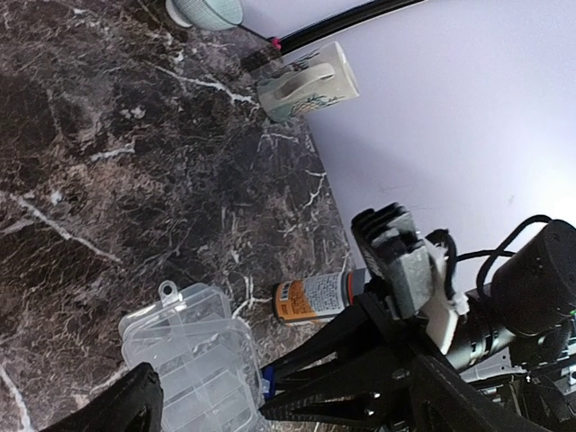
If someone wants the gripper to touch the cream mug, which way, left or right, should they move it in the camera's view?
1. left
2. right
Answer: 2
To push the cream mug away from the gripper, which side of it should your hand go on, right or left, as seen from the camera?
1. left
2. right
Answer: 1
If a printer prints this photo starting from its bottom edge, which of the cream mug or the bottle seen at (x=315, y=299) gets printed first?
1. the bottle
2. the cream mug
Answer: 1
